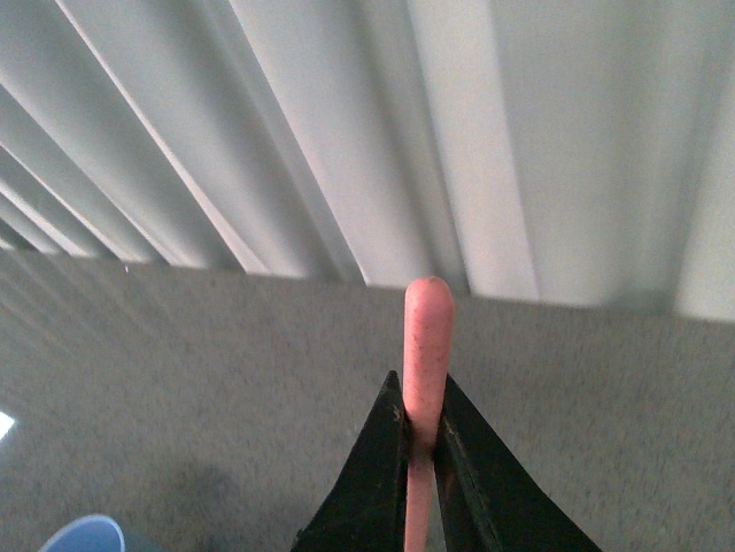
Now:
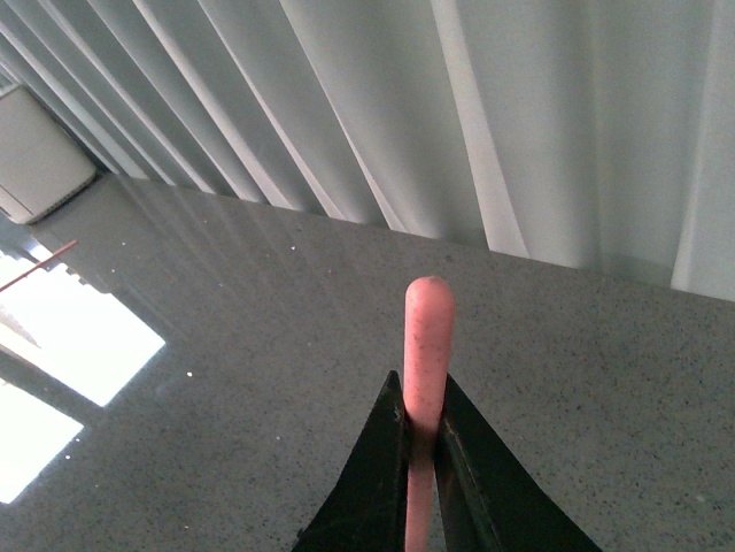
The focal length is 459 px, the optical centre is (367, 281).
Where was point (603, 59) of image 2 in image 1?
[291, 189]
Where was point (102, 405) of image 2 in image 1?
out of view
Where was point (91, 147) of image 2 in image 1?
out of view
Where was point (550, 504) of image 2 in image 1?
on the gripper
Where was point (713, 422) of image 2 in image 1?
hidden
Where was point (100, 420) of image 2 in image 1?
out of view
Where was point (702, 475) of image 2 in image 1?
hidden
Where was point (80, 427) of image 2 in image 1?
out of view
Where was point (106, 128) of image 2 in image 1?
out of view
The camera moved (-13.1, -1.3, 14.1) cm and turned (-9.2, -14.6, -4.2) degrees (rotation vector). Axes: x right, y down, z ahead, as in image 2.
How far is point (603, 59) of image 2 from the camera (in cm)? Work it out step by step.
In image 1: (291, 189)
Lens distortion: small
With the camera's turn undone = (291, 189) rotated by (9.2, 14.6, 4.2) degrees = (418, 109)
Shift in x = 418 − 603 = -185 px
Pixels from centre = 418 − 367 = 51 px
Depth = (focal length × move right − pixels from centre × move ahead) ÷ shift = (459 × (-13.1) − 51 × 14.1) ÷ (-185) = (-6012.9 − 719.1) ÷ (-185) = -6732 ÷ (-185) = 36.4 cm
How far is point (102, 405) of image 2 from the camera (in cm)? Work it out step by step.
In image 1: out of view, so can't triangulate
Estimated depth ≈ 63.6 cm
